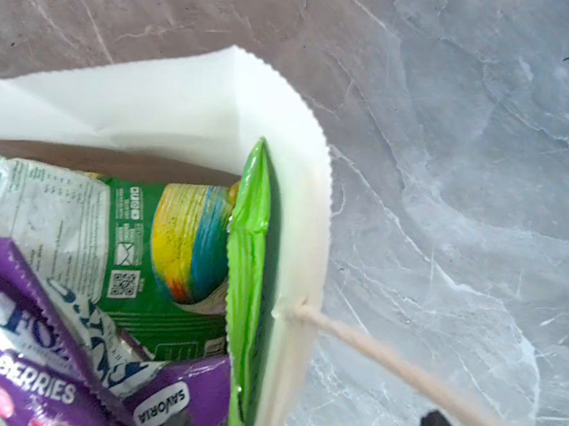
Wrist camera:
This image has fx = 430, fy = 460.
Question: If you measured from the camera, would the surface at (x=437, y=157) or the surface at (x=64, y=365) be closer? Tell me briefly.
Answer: The surface at (x=64, y=365) is in front.

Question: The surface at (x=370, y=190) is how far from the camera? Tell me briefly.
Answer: 371mm from the camera.

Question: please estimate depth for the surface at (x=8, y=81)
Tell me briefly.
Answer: The camera is 113mm from the surface at (x=8, y=81).

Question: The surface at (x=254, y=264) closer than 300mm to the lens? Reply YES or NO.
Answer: YES

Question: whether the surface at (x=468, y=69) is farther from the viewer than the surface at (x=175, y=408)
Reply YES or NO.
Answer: YES

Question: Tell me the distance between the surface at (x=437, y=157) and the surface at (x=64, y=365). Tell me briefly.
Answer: The distance is about 322mm.

